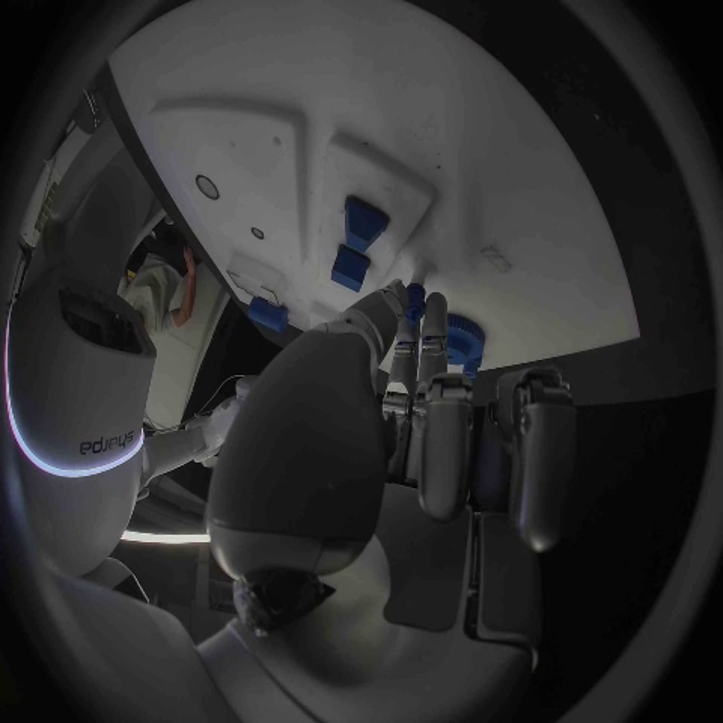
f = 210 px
**Compute the depth of pixel (329, 255) in camera coordinates. No need to be exact.**
~14 centimeters.

**whats closer to the camera pixel (523, 223) or pixel (208, 332)**
Pixel (523, 223).

**How far back from the lens is pixel (183, 283)? No need to be exact.**
~112 centimeters.

**Camera distance of pixel (345, 169)? No need to be exact.**
~8 centimeters.

**Is it more than 200 centimeters from the camera to pixel (204, 372)? (yes/no)**
No.

